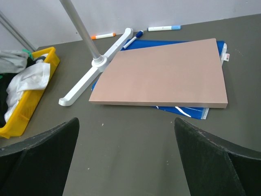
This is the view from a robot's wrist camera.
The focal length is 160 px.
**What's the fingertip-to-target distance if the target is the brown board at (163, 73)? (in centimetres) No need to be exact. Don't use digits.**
twenty-eight centimetres

